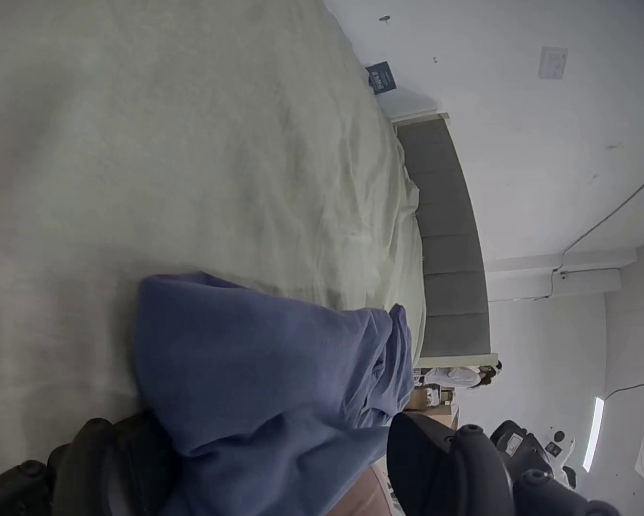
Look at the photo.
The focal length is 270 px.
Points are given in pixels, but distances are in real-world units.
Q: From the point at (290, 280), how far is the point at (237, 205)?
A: 6.2 centimetres
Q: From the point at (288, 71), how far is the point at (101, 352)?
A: 25.7 centimetres
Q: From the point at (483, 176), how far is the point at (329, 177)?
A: 211.1 centimetres
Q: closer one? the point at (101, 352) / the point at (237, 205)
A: the point at (101, 352)
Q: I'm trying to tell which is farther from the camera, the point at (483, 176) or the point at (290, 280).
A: the point at (483, 176)
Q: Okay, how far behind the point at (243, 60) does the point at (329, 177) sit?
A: 11.9 centimetres
